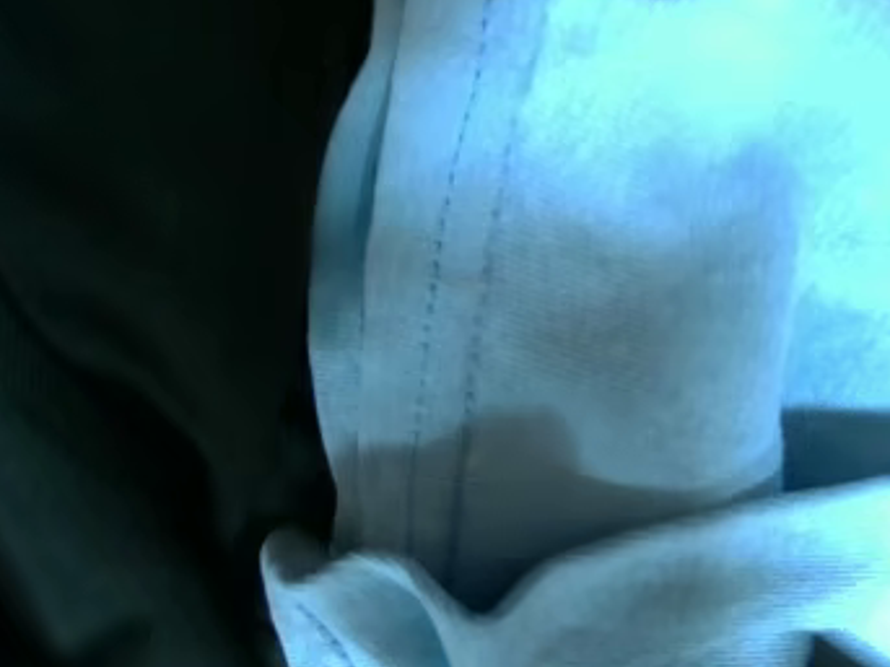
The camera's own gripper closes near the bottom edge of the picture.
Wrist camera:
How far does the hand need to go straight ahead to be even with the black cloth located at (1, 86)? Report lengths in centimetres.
3.4 centimetres
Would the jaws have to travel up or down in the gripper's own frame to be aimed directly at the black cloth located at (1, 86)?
up
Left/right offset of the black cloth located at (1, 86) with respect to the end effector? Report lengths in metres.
left: 0.058 metres
